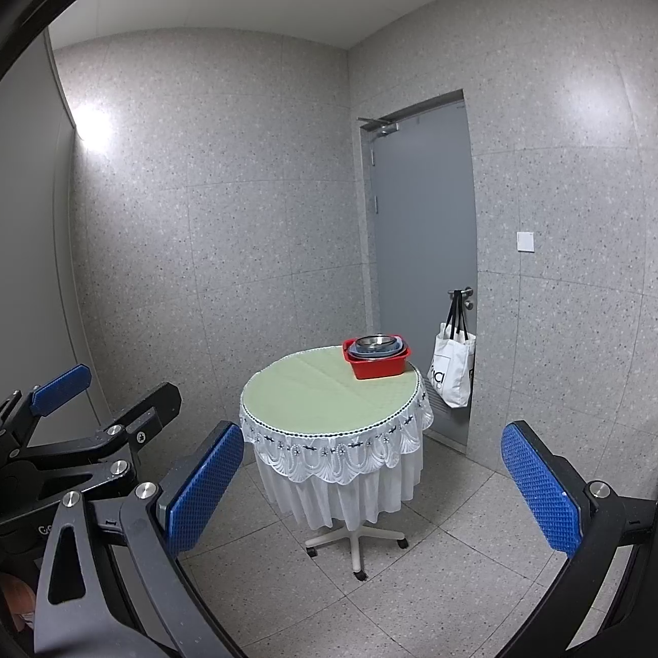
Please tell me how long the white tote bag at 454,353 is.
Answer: 0.61 m.
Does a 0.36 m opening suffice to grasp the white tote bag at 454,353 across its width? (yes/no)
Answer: Yes.
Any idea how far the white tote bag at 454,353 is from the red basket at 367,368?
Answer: 0.73 m.
